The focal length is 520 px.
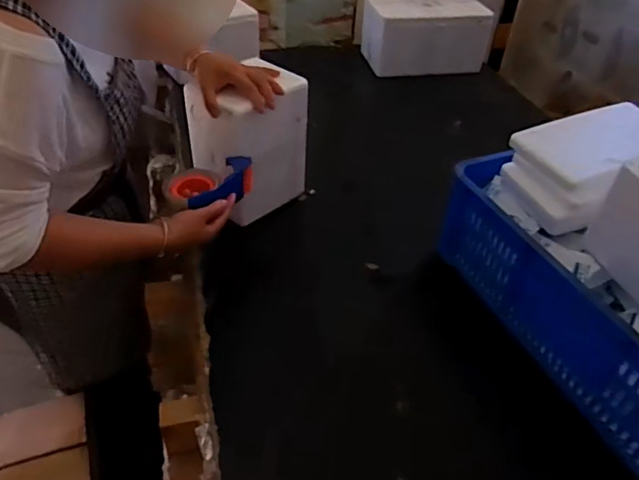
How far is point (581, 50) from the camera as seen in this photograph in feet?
5.643

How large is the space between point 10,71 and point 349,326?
21.27 inches

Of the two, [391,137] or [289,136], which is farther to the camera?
[391,137]

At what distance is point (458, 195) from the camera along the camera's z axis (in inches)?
33.81

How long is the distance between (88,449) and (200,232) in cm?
50.0

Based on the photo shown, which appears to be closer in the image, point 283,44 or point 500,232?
point 500,232

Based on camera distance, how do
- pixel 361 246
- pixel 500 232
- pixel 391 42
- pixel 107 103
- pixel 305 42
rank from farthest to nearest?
1. pixel 305 42
2. pixel 391 42
3. pixel 361 246
4. pixel 500 232
5. pixel 107 103

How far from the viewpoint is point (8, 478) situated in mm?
935

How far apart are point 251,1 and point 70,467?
4.394 ft

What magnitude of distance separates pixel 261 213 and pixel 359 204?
19.3cm

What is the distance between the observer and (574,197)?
0.739 m

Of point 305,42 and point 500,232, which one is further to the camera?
point 305,42

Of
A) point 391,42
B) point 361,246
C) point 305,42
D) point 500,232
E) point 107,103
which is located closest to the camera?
point 107,103

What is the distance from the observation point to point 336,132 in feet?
5.665

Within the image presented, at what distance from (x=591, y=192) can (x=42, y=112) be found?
0.709 meters

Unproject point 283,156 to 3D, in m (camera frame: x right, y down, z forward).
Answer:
(-0.069, -0.159, 0.988)

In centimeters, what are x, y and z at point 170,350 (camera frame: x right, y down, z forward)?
(-27.1, 20.1, 94.6)

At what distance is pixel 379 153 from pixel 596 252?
0.985 metres

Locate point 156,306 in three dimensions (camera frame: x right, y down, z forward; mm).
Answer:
(-293, 120, 939)

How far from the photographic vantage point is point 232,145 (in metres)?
0.934

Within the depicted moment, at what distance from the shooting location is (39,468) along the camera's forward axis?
3.094 feet

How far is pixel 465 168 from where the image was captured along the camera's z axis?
869 mm

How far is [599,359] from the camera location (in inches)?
26.57
